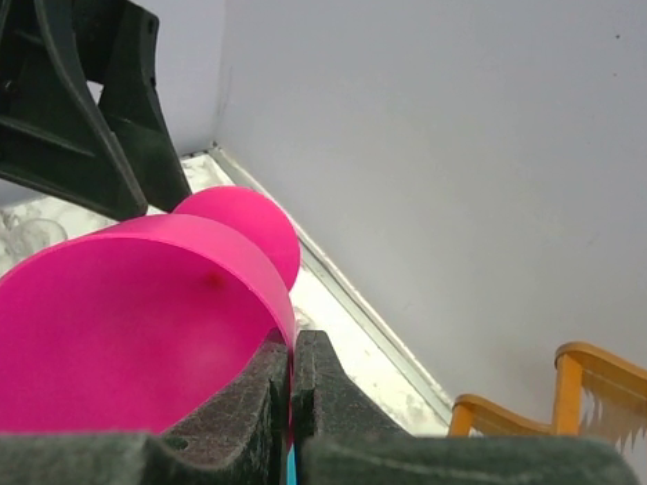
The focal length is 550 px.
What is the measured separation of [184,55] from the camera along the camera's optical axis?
0.900m

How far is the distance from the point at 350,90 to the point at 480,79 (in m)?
0.207

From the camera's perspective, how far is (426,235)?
720mm

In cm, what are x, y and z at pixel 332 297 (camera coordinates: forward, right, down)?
(84.4, 1.4, 8.6)

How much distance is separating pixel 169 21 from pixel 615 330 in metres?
0.743

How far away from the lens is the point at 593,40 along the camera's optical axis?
1.594 feet

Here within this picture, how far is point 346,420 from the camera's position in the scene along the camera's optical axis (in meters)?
0.084

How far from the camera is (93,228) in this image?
32.68 inches

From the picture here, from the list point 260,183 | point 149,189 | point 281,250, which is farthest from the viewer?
point 260,183

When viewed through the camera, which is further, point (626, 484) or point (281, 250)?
point (281, 250)

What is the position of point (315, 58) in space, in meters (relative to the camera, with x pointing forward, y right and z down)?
(0.774, -0.011, -0.256)

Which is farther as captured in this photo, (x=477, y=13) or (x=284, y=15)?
(x=284, y=15)

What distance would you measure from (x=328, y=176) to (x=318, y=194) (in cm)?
4.4

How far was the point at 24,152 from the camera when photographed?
0.843 feet

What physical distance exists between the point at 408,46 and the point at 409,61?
0.056ft

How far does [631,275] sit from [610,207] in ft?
0.229

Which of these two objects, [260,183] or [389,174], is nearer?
[389,174]

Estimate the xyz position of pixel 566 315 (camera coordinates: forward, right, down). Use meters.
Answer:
(0.593, 0.267, 0.081)

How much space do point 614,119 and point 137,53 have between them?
1.344 ft

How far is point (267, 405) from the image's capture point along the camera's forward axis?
3.69 inches

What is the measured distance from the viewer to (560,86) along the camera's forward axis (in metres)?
0.521

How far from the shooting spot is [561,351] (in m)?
0.475

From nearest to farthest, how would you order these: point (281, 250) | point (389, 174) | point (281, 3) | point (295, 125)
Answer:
point (281, 250)
point (389, 174)
point (281, 3)
point (295, 125)
